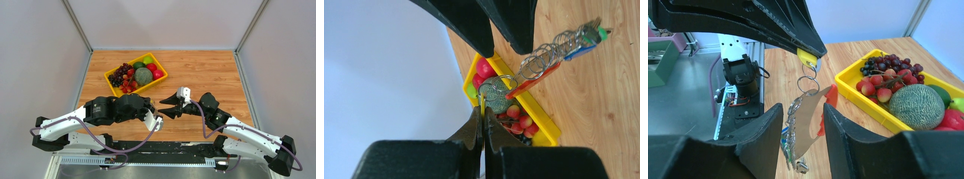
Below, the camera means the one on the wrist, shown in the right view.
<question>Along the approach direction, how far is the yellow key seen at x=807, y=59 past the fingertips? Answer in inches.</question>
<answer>1.2in</answer>
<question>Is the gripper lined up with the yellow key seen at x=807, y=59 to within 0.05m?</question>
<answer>yes</answer>
